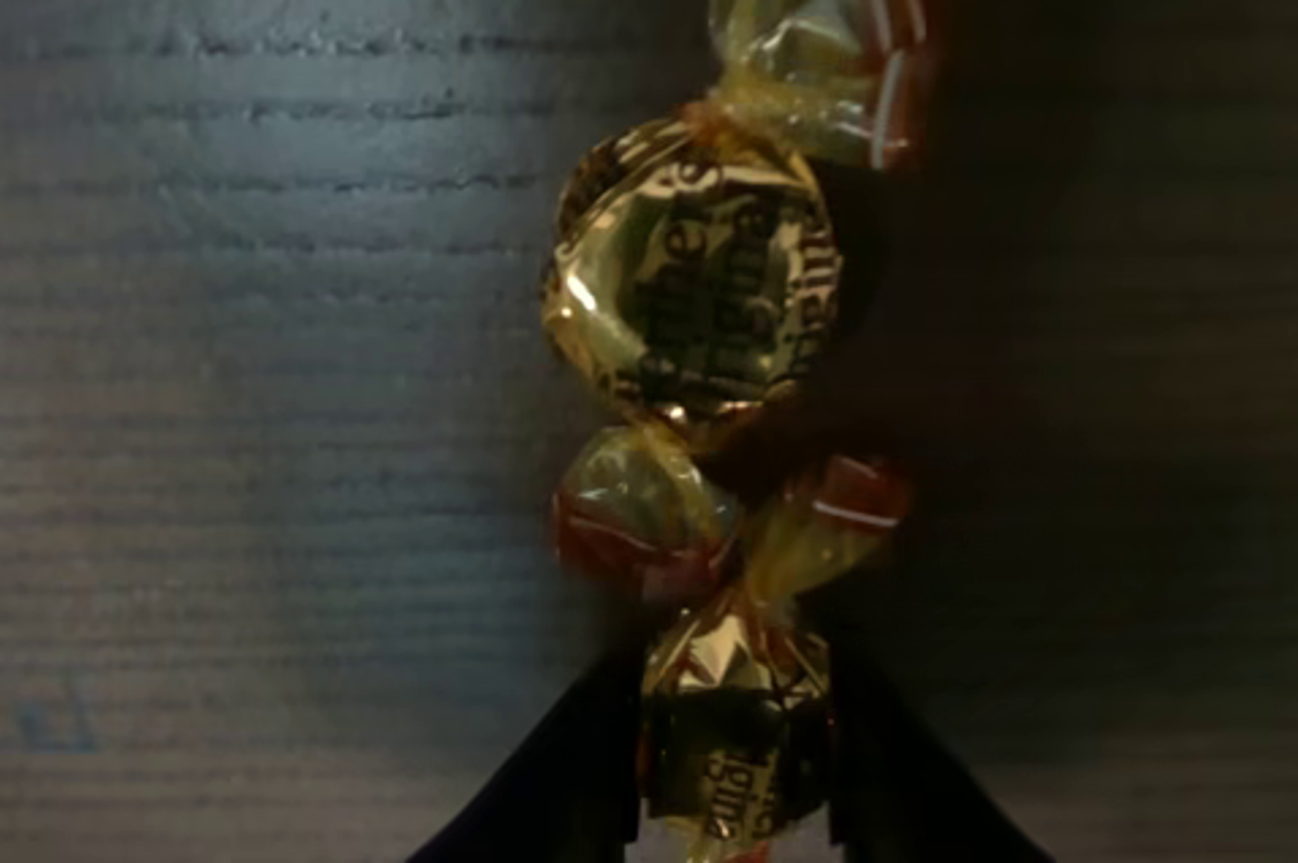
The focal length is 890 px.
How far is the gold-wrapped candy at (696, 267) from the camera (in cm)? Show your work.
True span ≈ 2.2 cm
Edges: (625, 411), (761, 140)
Span in the image = sqrt((761 - 625)^2 + (411 - 140)^2) = 303 px
Distance = focal length * true span / span in the image = 890 * 2.2 / 303 = 6.5 cm
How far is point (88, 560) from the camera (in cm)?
8.7
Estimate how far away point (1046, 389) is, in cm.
8.4
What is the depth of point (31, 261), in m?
0.076
